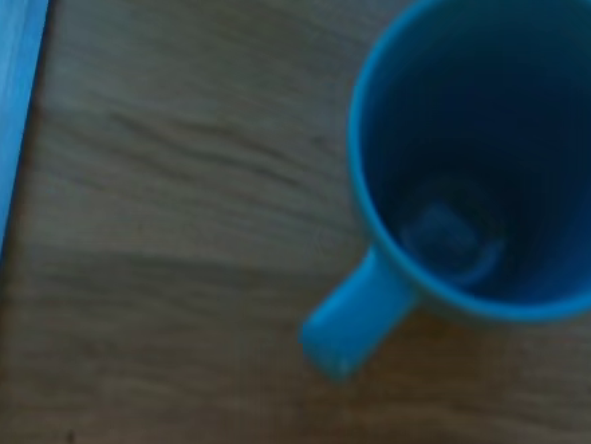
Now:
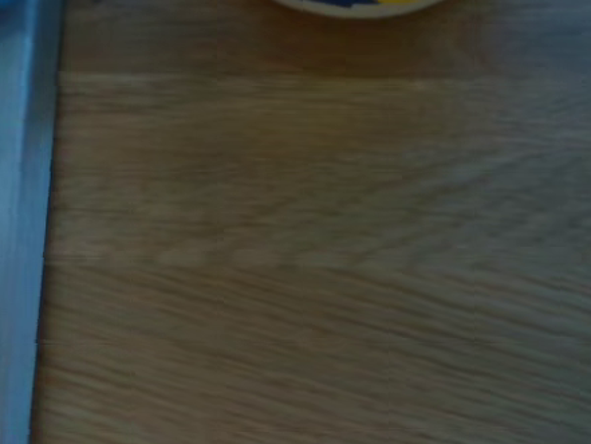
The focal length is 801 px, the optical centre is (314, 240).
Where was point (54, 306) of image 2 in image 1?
[60, 17]
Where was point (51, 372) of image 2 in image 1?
[55, 54]
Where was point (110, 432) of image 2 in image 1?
[89, 93]
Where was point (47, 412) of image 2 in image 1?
[50, 77]
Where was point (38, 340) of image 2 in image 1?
[48, 35]
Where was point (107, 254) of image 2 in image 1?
out of view
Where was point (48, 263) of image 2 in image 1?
out of view
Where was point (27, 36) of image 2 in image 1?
out of view
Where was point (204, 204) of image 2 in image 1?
out of view
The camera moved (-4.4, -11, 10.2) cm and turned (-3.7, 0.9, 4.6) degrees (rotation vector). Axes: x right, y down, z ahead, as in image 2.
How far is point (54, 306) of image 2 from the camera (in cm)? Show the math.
In image 1: (60, 17)
Lens distortion: small
Without the rotation = (60, 17) rotated by (3.7, -0.9, -4.6) degrees = (21, -19)
Parallax in y = -19 - 306 = -325 px
Pixels from centre = -19 - 240 = -259 px
Depth = (focal length * move down - pixels from centre * move ahead) / parallax = (801 * (-11) - (-259) * 10.2) / (-325) = (-8811 - (-2641.8)) / (-325) = -6169.2 / (-325) = 19.0 cm
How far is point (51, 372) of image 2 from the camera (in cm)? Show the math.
In image 1: (55, 54)
Lens distortion: small
Without the rotation = (55, 54) rotated by (3.7, -0.9, -4.6) degrees = (20, 20)
Parallax in y = 20 - 372 = -352 px
Pixels from centre = 20 - 240 = -220 px
Depth = (focal length * move down - pixels from centre * move ahead) / parallax = (801 * (-11) - (-220) * 10.2) / (-352) = (-8811 - (-2244)) / (-352) = -6567 / (-352) = 18.7 cm
